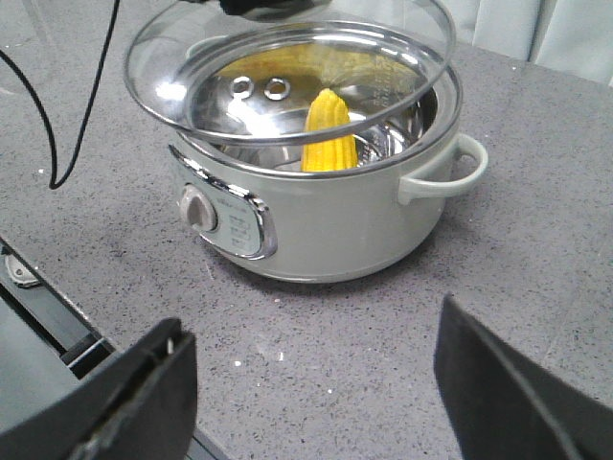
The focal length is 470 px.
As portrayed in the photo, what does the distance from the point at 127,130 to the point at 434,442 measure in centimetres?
48.1

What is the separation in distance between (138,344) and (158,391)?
11 mm

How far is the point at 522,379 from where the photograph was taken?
80mm

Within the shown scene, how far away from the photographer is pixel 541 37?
2.114ft

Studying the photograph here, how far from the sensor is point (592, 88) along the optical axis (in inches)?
24.28

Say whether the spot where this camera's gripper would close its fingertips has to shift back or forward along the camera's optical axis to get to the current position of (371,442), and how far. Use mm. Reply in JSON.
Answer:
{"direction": "forward", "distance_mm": 202}

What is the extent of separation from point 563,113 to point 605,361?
13.36 inches

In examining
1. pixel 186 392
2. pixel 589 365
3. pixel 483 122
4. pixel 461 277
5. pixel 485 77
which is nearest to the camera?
pixel 186 392

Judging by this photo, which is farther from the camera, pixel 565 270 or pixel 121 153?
pixel 121 153

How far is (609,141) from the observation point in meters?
0.541

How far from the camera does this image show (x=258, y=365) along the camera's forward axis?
0.360m

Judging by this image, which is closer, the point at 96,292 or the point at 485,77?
the point at 96,292

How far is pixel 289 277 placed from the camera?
37.7 centimetres

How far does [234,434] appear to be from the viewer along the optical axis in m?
0.325

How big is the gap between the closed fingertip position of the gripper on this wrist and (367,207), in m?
0.220

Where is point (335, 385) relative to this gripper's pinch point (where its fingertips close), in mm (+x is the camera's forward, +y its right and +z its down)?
(231, 21, 90)

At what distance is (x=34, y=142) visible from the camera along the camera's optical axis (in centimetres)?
57.4

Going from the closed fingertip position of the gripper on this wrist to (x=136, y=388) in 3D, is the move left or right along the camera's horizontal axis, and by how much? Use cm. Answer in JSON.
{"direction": "left", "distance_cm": 3.2}

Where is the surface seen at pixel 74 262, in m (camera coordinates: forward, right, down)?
(0.439, -0.211, 0.040)

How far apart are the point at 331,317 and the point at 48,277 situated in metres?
0.258

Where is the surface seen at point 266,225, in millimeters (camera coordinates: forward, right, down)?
(332, -26, 5)

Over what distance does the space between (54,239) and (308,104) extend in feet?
0.921

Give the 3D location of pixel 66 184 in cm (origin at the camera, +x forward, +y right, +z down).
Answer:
(51.8, -25.8, -3.7)

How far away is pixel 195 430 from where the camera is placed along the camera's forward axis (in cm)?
32.8

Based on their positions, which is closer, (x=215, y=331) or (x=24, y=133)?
(x=215, y=331)

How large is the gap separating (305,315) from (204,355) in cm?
8.5

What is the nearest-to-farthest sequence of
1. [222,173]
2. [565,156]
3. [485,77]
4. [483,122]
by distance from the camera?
[222,173]
[565,156]
[483,122]
[485,77]
